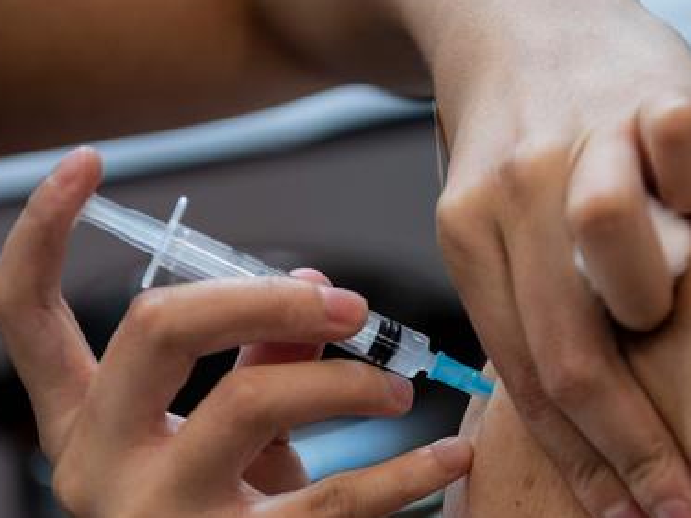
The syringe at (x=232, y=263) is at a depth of 54.0 centimetres.
